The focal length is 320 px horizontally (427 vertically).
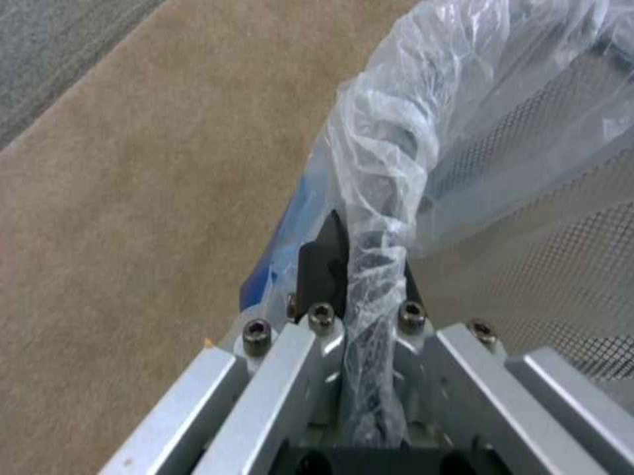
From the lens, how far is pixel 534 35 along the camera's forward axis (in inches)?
5.36

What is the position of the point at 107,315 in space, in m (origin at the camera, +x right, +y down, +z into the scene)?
(-0.272, 0.071, 0.417)

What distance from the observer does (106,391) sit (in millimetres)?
392

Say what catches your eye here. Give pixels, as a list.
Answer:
- bin [462,164]

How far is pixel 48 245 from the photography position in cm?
42.9

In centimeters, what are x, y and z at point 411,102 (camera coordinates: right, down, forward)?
(3.4, -3.8, 11.8)

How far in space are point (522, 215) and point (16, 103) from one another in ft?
2.181

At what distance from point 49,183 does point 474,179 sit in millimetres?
539

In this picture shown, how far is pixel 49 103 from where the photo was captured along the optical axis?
0.497 metres

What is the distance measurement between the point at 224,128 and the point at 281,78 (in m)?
0.133

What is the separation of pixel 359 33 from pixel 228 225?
0.418 m

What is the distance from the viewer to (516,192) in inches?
7.88

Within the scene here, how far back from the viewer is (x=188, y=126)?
52.5cm

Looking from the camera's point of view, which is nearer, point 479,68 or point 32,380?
point 479,68

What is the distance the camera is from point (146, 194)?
1.562 ft

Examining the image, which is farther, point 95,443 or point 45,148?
point 45,148

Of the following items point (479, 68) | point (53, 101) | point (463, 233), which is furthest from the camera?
point (53, 101)

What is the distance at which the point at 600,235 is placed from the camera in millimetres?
184
